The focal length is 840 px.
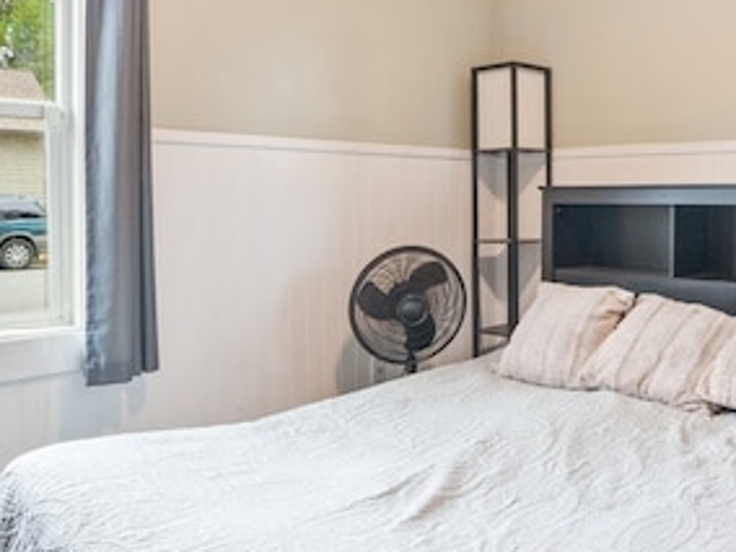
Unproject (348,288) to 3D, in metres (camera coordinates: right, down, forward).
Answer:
(-0.06, 0.05, 3.53)

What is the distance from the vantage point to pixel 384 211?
11.9ft

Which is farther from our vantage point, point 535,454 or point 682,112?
point 682,112

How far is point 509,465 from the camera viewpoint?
1.95 meters

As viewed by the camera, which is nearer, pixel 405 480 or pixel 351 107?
pixel 405 480

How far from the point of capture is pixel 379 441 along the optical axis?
7.18 ft

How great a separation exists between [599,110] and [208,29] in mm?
1677

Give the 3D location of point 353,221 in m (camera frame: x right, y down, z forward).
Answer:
(-0.04, -0.23, 3.53)

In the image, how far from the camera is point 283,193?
3287 millimetres

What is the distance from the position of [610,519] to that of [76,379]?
1893 mm

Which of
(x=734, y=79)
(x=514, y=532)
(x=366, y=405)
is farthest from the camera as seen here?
(x=734, y=79)

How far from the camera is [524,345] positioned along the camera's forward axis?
2.87 meters

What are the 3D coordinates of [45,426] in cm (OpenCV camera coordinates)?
(-97, 46, 283)

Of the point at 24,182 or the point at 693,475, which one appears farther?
the point at 24,182

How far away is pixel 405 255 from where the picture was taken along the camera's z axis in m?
3.06

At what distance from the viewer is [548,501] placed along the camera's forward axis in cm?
171

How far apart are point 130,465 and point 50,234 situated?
116 cm

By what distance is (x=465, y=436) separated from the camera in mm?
2186

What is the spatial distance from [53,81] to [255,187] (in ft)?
2.41

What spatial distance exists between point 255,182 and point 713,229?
179 cm

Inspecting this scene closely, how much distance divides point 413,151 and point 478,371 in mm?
1181

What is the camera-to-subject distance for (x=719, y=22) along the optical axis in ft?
10.3

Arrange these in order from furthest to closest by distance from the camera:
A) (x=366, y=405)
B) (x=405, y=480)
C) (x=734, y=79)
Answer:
1. (x=734, y=79)
2. (x=366, y=405)
3. (x=405, y=480)
